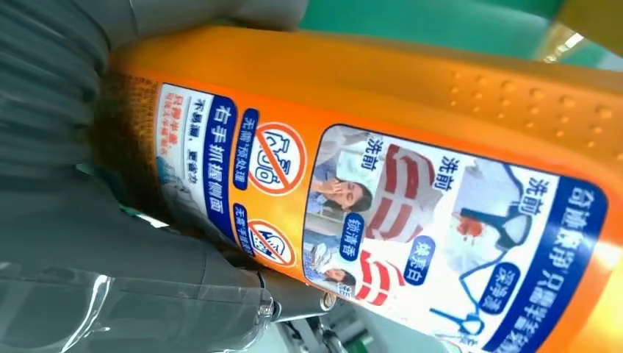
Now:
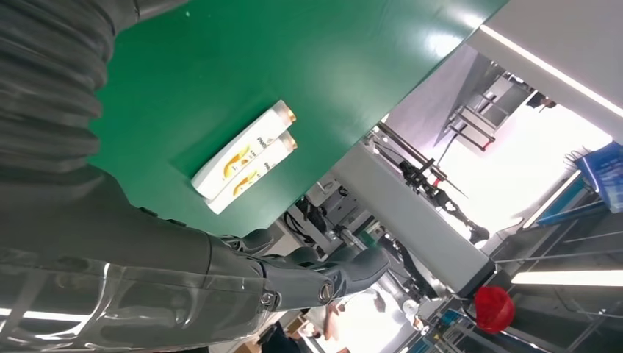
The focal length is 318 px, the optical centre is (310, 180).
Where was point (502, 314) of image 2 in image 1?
out of view
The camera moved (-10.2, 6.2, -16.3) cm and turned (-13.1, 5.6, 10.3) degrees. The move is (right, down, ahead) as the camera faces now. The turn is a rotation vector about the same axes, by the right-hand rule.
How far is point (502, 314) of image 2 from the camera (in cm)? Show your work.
In image 1: out of view, so can't triangulate
Depth by eye ≈ 164.0 cm
